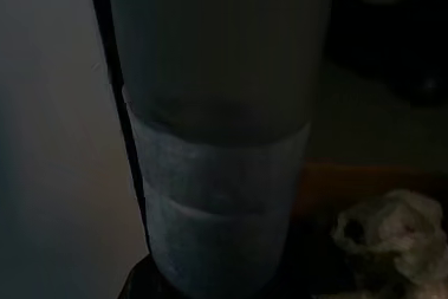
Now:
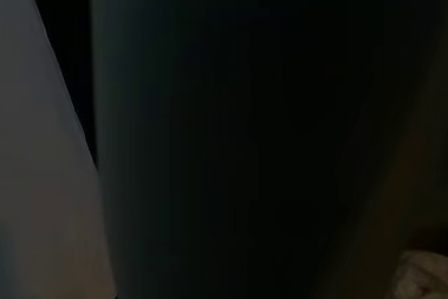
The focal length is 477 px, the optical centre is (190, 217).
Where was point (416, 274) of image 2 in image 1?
[404, 212]
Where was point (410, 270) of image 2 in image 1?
[399, 207]
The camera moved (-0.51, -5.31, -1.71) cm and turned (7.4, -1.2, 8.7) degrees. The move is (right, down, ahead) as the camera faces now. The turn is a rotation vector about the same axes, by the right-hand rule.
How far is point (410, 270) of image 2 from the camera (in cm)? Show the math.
Match in image 1: (399, 207)
Lens distortion: small
With the camera's turn undone = (399, 207) rotated by (-7.4, 1.2, -8.7) degrees = (412, 236)
Disparity in y = 236 - 270 = -34 px
Pixels from centre = 236 - 217 = 19 px
Depth = (focal length × move down - pixels from centre × move ahead) / disparity = (477 × (-5.31) - 19 × (-1.71)) / (-34) = (-2532.87 - (-32.49)) / (-34) = -2500.38 / (-34) = 73.5 cm
